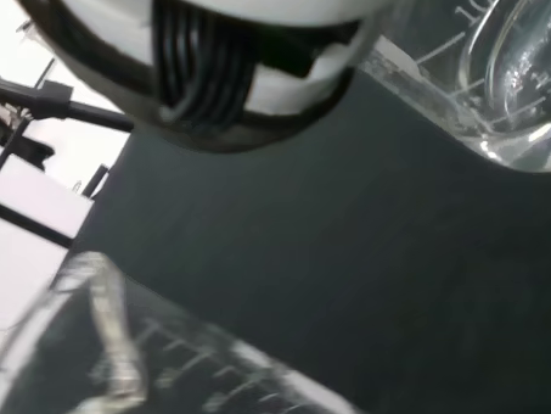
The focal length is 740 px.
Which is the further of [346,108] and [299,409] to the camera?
[346,108]

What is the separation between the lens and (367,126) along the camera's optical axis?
329 mm

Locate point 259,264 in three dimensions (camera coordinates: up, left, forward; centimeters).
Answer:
(-2.6, 0.7, 34.0)

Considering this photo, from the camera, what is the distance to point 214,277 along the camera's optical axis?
1.216 feet

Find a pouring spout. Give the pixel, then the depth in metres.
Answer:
(100,275), 0.164 metres

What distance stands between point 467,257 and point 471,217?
16mm

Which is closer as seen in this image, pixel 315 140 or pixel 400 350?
pixel 400 350

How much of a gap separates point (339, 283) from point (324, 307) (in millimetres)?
11

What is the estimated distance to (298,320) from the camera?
0.937 ft

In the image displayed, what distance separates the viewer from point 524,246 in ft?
0.696

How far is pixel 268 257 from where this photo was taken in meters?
0.336

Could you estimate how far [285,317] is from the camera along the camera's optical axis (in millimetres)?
295

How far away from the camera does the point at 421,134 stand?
28.9 centimetres

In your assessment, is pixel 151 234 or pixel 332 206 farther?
pixel 151 234

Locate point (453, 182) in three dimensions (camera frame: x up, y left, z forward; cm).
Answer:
(0.9, -6.1, 25.6)

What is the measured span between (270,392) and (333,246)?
0.125m

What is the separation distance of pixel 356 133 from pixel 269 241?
6.4cm

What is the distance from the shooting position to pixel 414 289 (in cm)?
24.1
